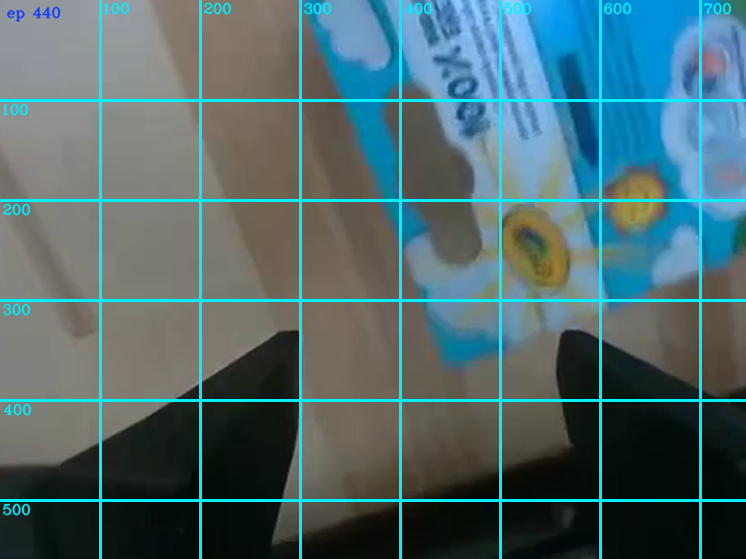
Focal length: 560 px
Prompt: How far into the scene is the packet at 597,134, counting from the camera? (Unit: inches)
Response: Its depth is about 4.0 inches.

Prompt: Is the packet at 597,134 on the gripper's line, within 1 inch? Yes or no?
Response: No.

